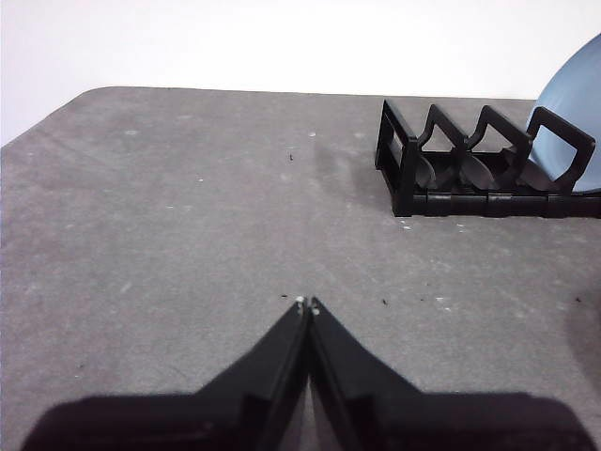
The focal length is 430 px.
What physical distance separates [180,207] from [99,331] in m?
0.152

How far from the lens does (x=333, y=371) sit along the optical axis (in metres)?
0.087

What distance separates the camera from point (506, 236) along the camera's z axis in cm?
38.1

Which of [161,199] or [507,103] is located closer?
[161,199]

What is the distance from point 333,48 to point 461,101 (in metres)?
0.234

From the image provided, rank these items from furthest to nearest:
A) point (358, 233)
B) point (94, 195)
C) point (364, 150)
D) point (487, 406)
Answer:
point (364, 150) → point (94, 195) → point (358, 233) → point (487, 406)

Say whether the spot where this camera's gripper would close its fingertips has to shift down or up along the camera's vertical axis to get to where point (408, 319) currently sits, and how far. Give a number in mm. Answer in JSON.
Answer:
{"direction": "down", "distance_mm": 37}

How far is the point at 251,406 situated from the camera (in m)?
0.060

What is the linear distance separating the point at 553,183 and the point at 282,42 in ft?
1.515

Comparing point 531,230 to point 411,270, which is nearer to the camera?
point 411,270

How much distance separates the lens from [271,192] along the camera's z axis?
428 millimetres

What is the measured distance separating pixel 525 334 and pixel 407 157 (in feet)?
0.551

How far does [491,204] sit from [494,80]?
0.433m

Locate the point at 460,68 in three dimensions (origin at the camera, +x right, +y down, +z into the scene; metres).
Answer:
(0.259, -0.268, 0.725)

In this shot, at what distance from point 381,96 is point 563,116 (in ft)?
1.013

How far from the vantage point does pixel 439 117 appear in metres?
0.440

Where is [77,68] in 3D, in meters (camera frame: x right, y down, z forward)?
(-0.369, -0.254, 0.689)

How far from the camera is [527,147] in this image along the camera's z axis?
372 mm

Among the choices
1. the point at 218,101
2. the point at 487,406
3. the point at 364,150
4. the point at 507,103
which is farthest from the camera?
the point at 507,103

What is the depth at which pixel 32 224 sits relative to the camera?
36.1 centimetres

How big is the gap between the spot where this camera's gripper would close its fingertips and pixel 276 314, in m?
0.160

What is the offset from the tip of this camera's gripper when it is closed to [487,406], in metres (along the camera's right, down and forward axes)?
(0.023, -0.004, -0.078)

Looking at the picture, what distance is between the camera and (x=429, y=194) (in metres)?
0.399

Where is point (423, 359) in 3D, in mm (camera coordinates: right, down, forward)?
(71, 82, 263)

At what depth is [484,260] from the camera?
35.0cm

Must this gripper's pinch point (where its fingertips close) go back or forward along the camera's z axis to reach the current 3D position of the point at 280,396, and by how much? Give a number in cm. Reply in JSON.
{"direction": "back", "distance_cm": 5.0}

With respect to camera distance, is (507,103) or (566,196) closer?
(566,196)
